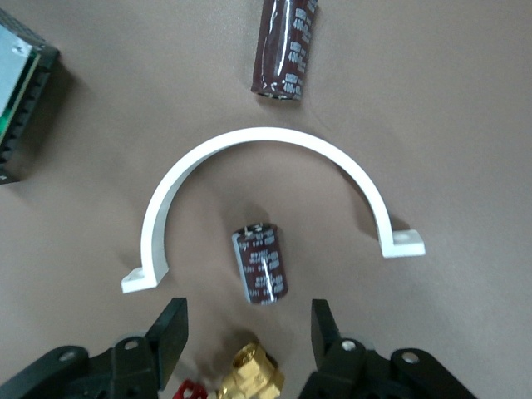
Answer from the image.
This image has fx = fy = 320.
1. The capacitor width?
28 mm
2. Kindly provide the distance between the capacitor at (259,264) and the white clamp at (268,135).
80 mm
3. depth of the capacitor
202 mm
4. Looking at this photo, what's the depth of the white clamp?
189 mm
